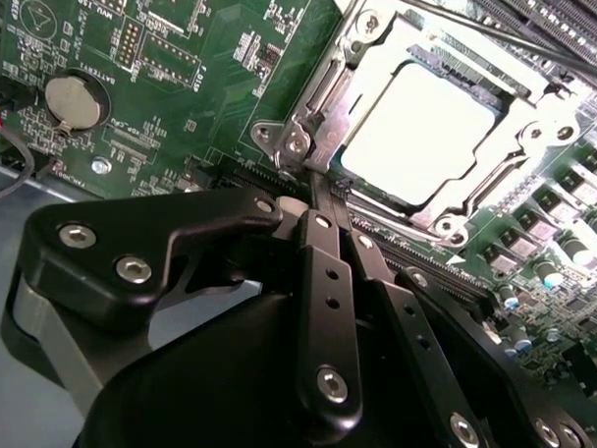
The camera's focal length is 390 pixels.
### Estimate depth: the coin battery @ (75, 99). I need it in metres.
0.137 m

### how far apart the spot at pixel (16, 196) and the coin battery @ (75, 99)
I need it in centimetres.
4.7 cm

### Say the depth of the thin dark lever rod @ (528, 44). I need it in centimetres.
12.2 cm

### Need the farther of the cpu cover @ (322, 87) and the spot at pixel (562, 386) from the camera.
the spot at pixel (562, 386)

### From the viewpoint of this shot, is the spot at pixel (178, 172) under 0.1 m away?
no

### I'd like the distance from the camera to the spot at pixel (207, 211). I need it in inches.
3.8 in

